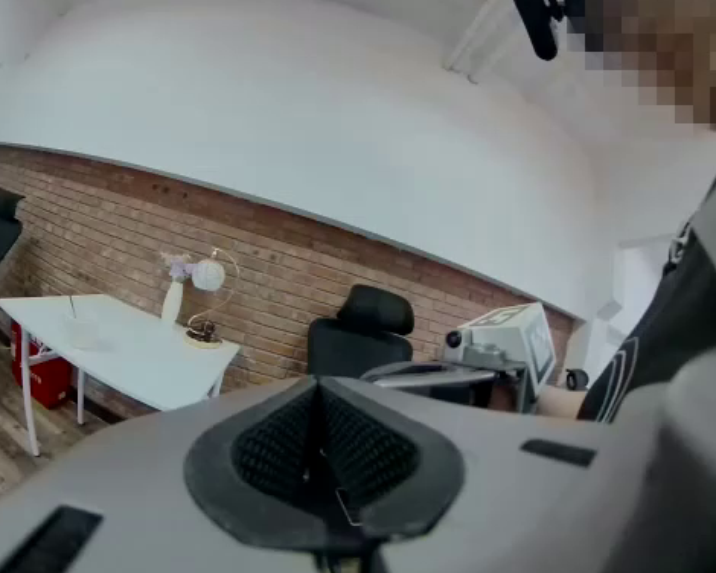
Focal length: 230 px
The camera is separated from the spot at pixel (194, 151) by 78.0 centimeters.
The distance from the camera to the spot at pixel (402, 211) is 108.9 centimeters.
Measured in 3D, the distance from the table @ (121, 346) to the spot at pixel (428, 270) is 142.9 centimeters.
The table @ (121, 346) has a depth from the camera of 50.6 centimeters.
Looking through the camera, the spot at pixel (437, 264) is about 131.3 centimeters away.
